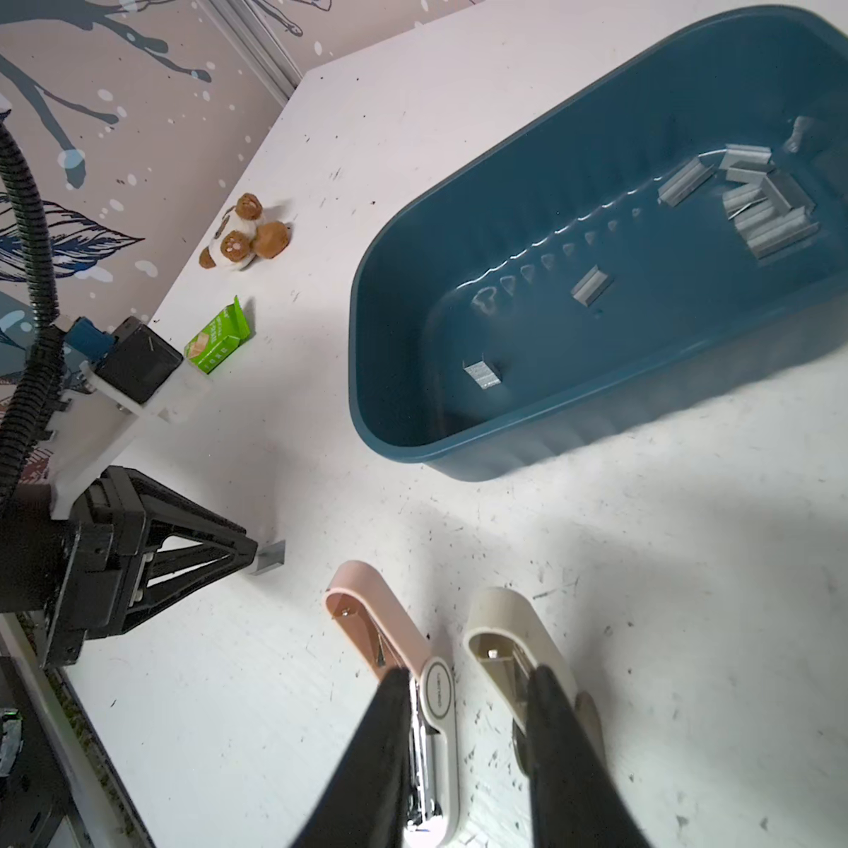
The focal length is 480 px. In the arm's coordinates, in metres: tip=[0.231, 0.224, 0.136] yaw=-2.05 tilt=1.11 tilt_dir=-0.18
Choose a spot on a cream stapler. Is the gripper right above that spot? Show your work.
Cream stapler: pixel (507, 634)
Going straight down, the gripper lands at: (621, 710)
Gap right in the picture ≈ -0.015 m
Gap up in the picture ≈ 0.018 m
Picture right, in the arm's axes = (cos(yaw), sin(yaw)) = (cos(-2.05), sin(-2.05)) = (-0.461, -0.887)
Picture up, in the arm's axes = (-sin(yaw), cos(yaw)) = (0.887, -0.461)
Move = gap right * picture right + gap up * picture up = -0.015 * (-0.461, -0.887) + 0.018 * (0.887, -0.461) = (0.023, 0.005) m
Goal = tip + move = (0.231, 0.224) + (0.023, 0.005) = (0.254, 0.229) m
Length of the move = sqrt(0.023^2 + 0.005^2) = 0.024 m
Lined up (within 0.02 m)? 0.024 >= 0.02, so no
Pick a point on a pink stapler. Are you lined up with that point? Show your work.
Pink stapler: pixel (378, 624)
Going straight down, the gripper lands at: (621, 710)
Gap right in the picture ≈ -0.078 m
Gap up in the picture ≈ 0.029 m
Picture right, in the arm's axes = (cos(yaw), sin(yaw)) = (cos(-2.05), sin(-2.05)) = (-0.461, -0.887)
Picture up, in the arm's axes = (-sin(yaw), cos(yaw)) = (0.887, -0.461)
Move = gap right * picture right + gap up * picture up = -0.078 * (-0.461, -0.887) + 0.029 * (0.887, -0.461) = (0.062, 0.056) m
Goal = tip + move = (0.231, 0.224) + (0.062, 0.056) = (0.293, 0.280) m
Length of the move = sqrt(0.062^2 + 0.056^2) = 0.084 m
Lined up (within 0.02 m)? 0.084 >= 0.02, so no
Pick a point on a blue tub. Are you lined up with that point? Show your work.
Blue tub: pixel (594, 403)
Going straight down, the gripper lands at: (621, 710)
Gap right in the picture ≈ 0.021 m, ignoring height (the point only appears left of the landing spot because of the viewpoint)
Gap up in the picture ≈ 0.094 m
Picture right, in the arm's axes = (cos(yaw), sin(yaw)) = (cos(-2.05), sin(-2.05)) = (-0.461, -0.887)
Picture up, in the arm's axes = (-sin(yaw), cos(yaw)) = (0.887, -0.461)
Move = gap right * picture right + gap up * picture up = 0.021 * (-0.461, -0.887) + 0.094 * (0.887, -0.461) = (0.074, -0.062) m
Goal = tip + move = (0.231, 0.224) + (0.074, -0.062) = (0.305, 0.162) m
Length of the move = sqrt(0.074^2 + (-0.062)^2) = 0.097 m
Lined up (within 0.02 m)? 0.097 >= 0.02, so no
